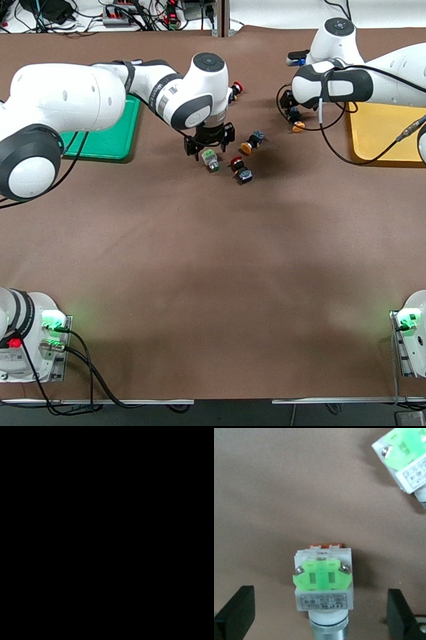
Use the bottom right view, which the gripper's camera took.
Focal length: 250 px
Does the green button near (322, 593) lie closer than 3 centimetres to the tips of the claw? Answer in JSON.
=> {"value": true}
